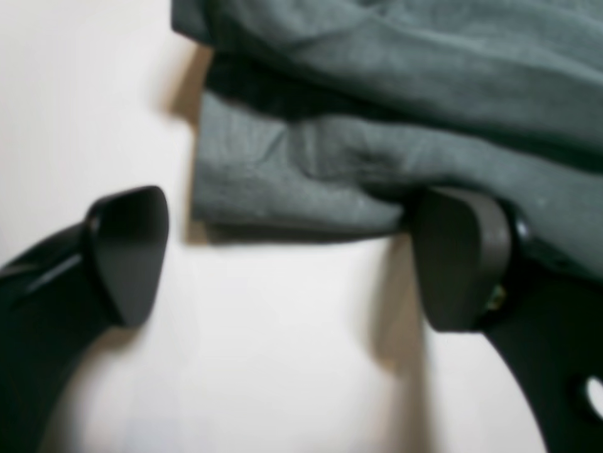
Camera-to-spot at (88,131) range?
It's roughly 12.1 cm from the lens.
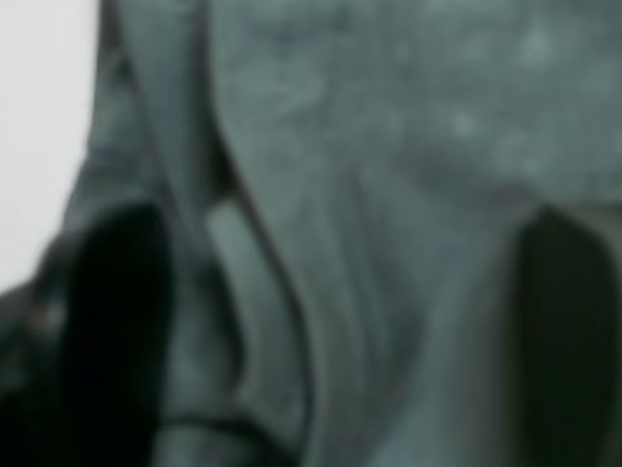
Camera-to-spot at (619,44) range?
It's roughly 11.4 cm from the lens.
